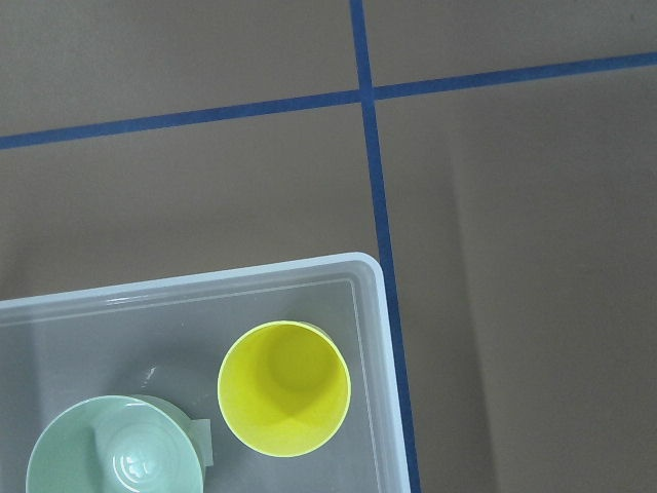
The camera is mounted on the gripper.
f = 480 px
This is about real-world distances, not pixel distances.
point-to-point distance the point at (479, 174)–the point at (398, 55)	10.8cm
the point at (476, 312) distance from lens	35.2cm
the point at (479, 174) distance from lens	35.5cm
the point at (229, 421) camera range	27.2cm
depth of the point at (134, 118)	36.5cm
depth of the point at (112, 103)	36.6cm
viewer distance to the point at (398, 55)	36.0cm
camera range to the point at (568, 402)	34.7cm
